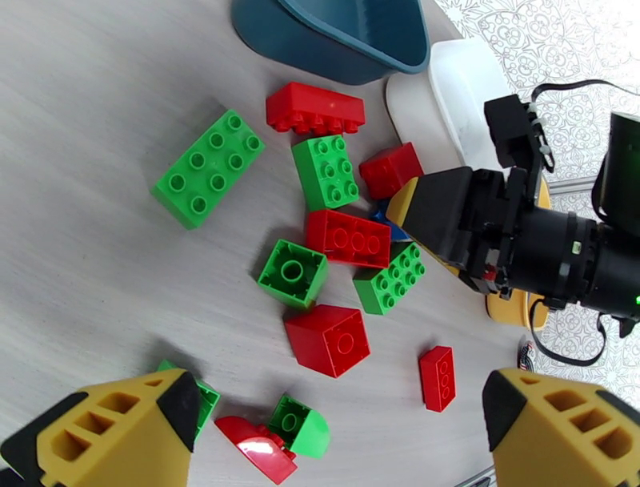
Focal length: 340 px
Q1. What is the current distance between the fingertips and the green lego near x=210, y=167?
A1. Approximately 13.4 cm.

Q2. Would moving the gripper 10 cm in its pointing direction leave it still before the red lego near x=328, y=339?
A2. Nope.

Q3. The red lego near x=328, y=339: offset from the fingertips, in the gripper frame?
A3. Left by 0.3 cm, then down by 5.8 cm, then forward by 8.6 cm.

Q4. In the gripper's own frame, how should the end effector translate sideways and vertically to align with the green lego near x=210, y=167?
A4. Left by 6.6 cm, then up by 3.8 cm.

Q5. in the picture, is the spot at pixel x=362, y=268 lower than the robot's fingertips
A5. Nope.

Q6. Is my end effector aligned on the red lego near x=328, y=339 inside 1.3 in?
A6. Nope.

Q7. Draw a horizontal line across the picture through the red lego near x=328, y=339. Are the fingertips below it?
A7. Yep.

